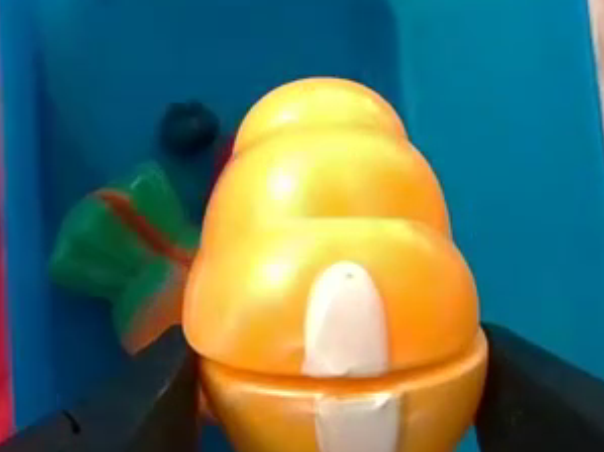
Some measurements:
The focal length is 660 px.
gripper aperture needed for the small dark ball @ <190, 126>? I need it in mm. 16
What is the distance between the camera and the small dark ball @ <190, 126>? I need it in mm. 177
